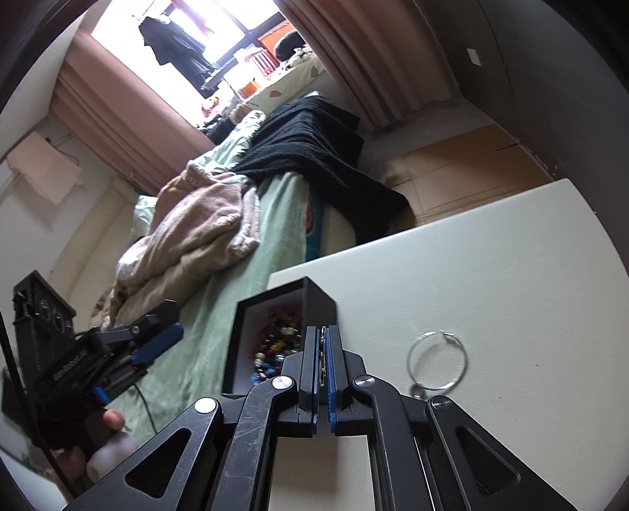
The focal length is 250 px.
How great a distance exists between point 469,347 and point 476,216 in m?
0.14

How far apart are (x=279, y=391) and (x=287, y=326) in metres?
0.18

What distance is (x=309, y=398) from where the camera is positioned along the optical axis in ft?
0.24

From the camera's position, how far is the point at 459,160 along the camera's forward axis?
2.847 feet

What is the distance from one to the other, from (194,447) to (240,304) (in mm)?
237

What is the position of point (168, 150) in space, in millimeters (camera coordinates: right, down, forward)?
(-1135, -839, 1565)

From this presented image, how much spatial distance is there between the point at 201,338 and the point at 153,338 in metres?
0.23

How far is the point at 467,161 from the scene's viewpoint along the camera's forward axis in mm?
838

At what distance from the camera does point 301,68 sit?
118.3 cm

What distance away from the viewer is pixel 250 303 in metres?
0.28

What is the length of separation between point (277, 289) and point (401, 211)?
2.454 ft

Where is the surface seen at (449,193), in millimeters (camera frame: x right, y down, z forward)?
(507, -242, 813)

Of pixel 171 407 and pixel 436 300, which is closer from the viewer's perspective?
pixel 436 300

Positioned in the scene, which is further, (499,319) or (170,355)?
(170,355)

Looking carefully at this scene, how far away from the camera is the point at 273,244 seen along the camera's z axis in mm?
450

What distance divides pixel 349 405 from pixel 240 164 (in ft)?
2.39

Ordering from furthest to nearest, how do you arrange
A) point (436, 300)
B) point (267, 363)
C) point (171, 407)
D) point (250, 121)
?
1. point (250, 121)
2. point (171, 407)
3. point (267, 363)
4. point (436, 300)

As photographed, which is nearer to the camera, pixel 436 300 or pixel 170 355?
pixel 436 300

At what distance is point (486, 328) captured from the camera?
15.8 cm

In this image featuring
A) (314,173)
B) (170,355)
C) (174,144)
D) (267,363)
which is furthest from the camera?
(174,144)

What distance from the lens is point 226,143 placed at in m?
1.07

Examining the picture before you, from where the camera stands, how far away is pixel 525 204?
18.4 centimetres

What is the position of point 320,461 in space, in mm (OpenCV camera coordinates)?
(5, 184, 164)
